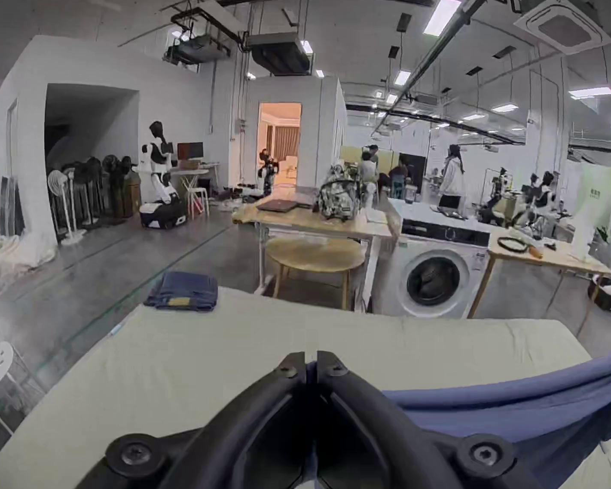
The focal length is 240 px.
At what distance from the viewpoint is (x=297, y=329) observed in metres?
0.810

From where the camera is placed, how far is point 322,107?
5440 mm

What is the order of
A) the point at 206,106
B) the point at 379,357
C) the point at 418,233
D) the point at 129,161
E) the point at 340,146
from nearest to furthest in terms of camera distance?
1. the point at 379,357
2. the point at 418,233
3. the point at 129,161
4. the point at 206,106
5. the point at 340,146

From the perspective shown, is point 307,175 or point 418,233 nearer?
point 418,233

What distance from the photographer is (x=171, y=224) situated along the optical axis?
3217 mm

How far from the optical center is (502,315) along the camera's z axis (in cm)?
186.6

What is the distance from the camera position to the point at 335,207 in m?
1.510

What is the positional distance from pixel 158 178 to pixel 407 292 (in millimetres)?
3431

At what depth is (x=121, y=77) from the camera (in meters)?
2.773

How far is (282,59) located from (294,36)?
25.93 inches

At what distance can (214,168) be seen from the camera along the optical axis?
17.831 ft

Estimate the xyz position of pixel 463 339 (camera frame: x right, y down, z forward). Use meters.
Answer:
(0.603, 0.361, 0.762)

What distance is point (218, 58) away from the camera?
4.441 m

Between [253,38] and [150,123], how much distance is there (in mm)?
2668

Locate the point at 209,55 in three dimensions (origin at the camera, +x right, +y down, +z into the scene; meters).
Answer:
(-2.185, -4.285, 4.202)

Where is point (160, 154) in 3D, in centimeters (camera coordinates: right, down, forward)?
(-203.5, -126.8, 289.8)

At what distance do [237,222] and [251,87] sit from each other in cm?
577.0

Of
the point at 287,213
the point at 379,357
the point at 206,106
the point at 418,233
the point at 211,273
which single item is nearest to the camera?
the point at 379,357

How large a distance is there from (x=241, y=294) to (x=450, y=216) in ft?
4.396

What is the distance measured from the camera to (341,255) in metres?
1.764

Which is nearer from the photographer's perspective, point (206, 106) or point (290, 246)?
point (290, 246)

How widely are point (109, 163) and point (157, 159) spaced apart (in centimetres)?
149.1
